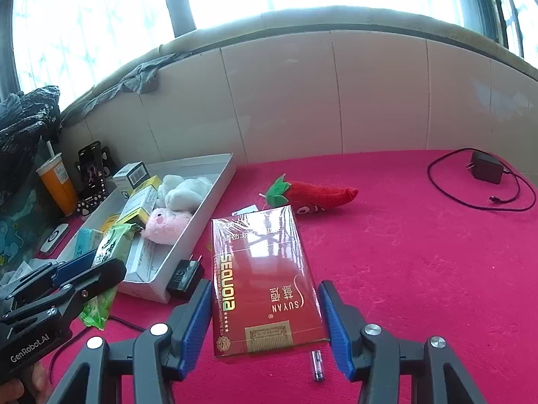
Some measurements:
> check: width of the red cigarette box < 96 millimeters?
[1] Yes
[2] No
1
> Say which is more distant from the camera: the red cigarette box or the pink plush.
[1] the pink plush
[2] the red cigarette box
1
